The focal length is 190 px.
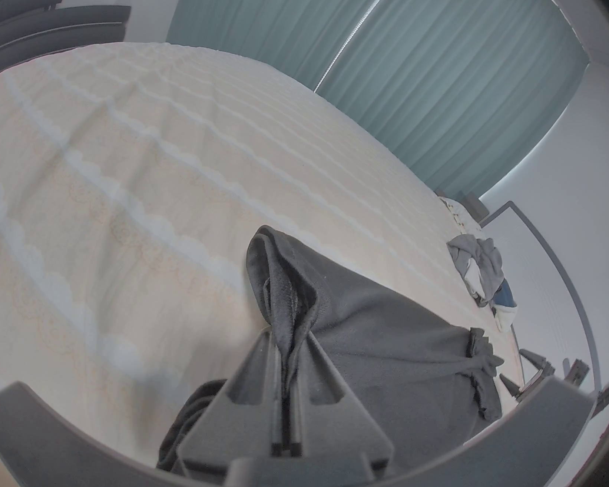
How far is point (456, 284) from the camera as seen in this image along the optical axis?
418mm

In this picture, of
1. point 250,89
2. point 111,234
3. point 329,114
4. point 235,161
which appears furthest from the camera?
point 329,114

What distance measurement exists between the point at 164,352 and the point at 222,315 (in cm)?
4.0

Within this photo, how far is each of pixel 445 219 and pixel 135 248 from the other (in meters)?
1.13

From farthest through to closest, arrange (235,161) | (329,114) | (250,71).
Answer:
(329,114), (250,71), (235,161)

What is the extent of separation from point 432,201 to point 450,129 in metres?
0.87

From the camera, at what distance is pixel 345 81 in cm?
114.2

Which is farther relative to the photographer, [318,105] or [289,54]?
[289,54]

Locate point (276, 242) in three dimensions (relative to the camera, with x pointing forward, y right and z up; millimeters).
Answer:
(124, -18, 1)

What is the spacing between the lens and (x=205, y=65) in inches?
13.50

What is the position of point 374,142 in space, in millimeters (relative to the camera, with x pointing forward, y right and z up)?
(925, 386, 531)

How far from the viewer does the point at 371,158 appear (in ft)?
1.92

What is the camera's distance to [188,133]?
17.2cm

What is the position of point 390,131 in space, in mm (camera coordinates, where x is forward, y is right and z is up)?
(1324, 696, 868)

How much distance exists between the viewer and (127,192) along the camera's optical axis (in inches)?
4.07

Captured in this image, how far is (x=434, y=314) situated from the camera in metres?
0.24

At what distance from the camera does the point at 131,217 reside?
0.323ft

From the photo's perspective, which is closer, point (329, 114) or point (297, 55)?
point (329, 114)

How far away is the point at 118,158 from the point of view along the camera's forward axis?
0.351 ft

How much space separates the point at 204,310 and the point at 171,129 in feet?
0.64

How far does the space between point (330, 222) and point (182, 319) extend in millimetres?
182

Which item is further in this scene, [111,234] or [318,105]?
[318,105]
